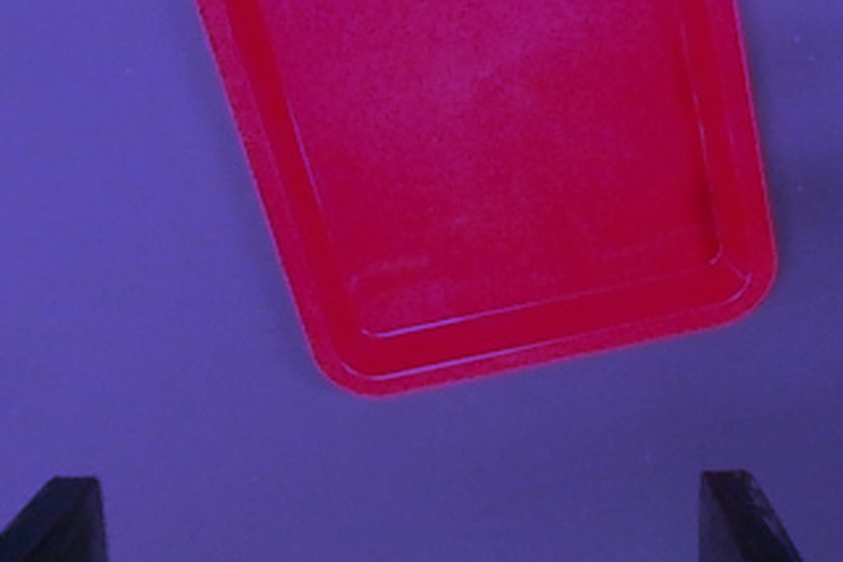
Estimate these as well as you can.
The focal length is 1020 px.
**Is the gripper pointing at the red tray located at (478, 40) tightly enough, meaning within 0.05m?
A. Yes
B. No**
B

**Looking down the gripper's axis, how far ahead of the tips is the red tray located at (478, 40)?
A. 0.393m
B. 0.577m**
A

